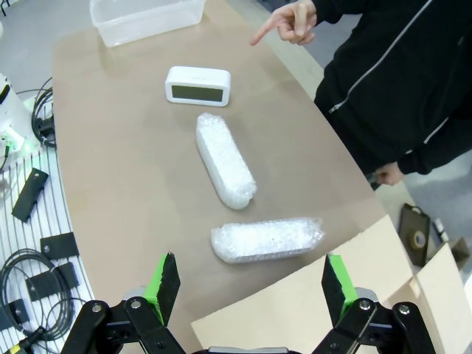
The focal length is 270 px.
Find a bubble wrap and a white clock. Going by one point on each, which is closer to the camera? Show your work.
Bubble wrap: at (228, 171), depth ≈ 43.3 cm
White clock: at (202, 86), depth ≈ 51.9 cm
Depths: 43.3 < 51.9
Answer: bubble wrap
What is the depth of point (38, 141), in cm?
63.2
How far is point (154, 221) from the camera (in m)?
0.462
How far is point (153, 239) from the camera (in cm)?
45.0
